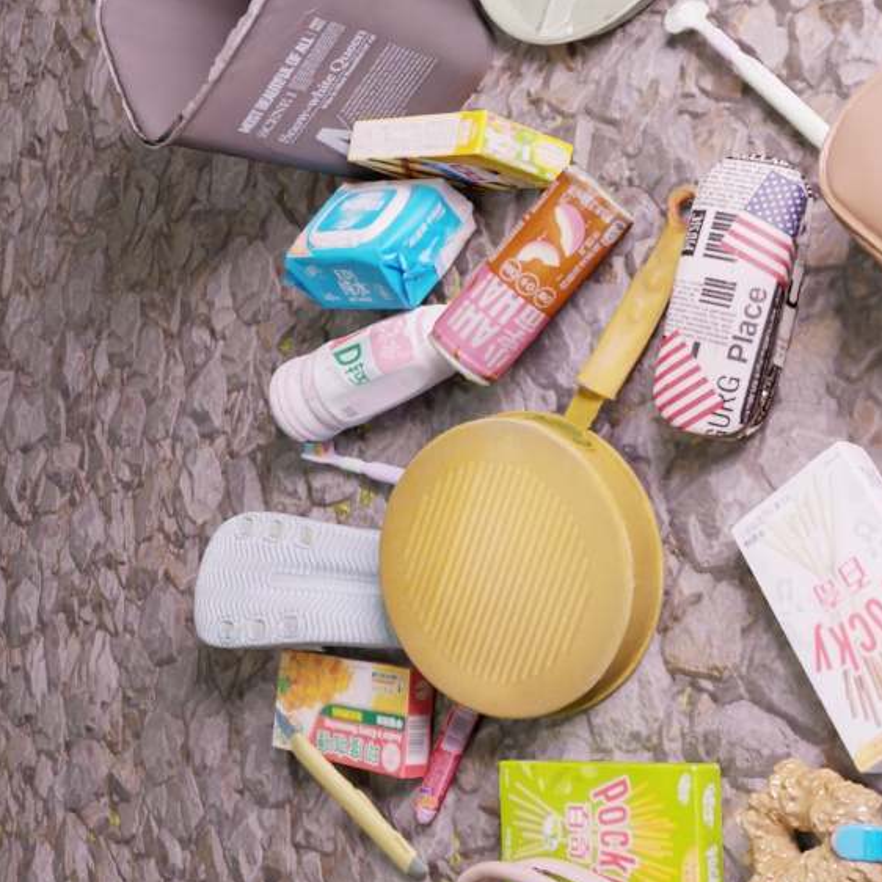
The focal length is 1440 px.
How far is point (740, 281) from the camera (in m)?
0.782
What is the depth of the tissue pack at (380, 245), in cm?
105.2
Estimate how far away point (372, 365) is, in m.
1.021
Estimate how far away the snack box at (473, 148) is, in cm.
100.3
